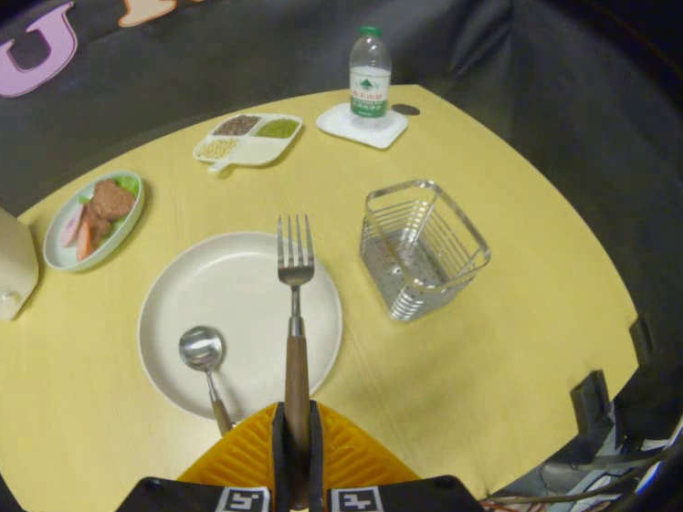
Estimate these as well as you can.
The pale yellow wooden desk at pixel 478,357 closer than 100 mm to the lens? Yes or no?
No

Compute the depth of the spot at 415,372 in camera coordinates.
254 mm

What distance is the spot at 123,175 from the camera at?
389 mm

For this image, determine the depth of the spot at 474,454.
201 mm

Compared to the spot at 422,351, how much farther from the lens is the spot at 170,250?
66 mm

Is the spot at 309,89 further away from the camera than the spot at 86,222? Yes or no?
Yes

